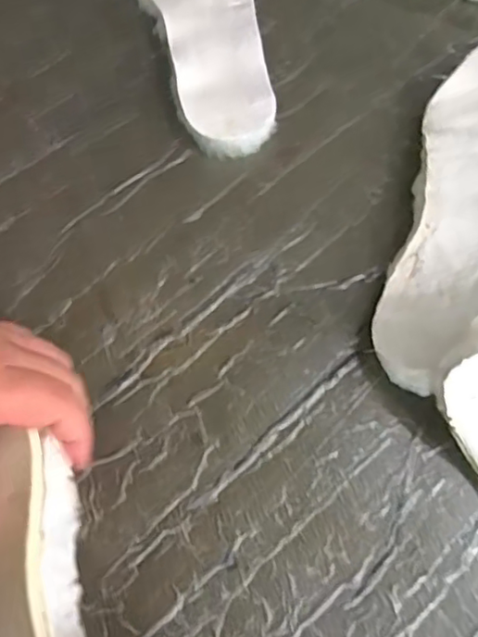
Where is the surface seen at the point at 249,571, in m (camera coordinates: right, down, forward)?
(0.004, 0.125, 0.318)

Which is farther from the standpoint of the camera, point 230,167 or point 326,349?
point 230,167

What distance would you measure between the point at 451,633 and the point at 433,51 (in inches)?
14.97

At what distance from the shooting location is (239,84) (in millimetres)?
417

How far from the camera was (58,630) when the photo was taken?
243 millimetres

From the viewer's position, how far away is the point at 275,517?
0.33 m

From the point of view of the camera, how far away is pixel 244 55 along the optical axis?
0.43 m

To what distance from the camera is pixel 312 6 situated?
1.571 ft

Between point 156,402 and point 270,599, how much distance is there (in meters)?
0.11

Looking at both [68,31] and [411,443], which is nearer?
[411,443]

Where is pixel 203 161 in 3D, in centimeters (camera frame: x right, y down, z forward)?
(-2.5, -10.8, 41.4)

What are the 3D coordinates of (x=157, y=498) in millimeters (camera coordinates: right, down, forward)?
(-44, 94, 328)

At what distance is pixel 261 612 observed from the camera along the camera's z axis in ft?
1.02

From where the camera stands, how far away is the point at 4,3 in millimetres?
471

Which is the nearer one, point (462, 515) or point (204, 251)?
point (462, 515)

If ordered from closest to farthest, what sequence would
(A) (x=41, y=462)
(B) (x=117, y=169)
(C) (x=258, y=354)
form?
(A) (x=41, y=462), (C) (x=258, y=354), (B) (x=117, y=169)

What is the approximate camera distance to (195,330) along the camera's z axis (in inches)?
14.48

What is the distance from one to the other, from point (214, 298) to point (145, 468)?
0.11 metres

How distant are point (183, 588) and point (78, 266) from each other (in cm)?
19.3

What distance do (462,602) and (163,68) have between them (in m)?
0.38

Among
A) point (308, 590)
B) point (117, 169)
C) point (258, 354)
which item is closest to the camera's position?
point (308, 590)

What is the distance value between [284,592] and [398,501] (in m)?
0.07

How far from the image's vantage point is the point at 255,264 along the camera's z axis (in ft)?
1.27
